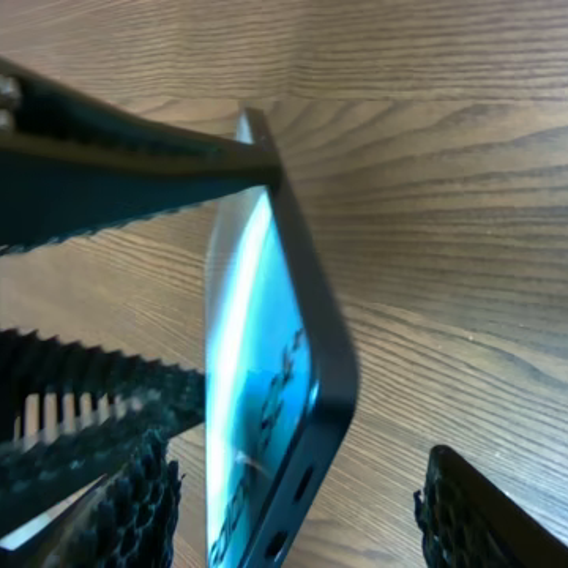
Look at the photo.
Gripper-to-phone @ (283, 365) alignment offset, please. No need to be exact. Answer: left 0.00 meters, then up 0.02 meters
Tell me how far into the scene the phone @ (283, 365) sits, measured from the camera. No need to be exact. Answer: 0.09 meters
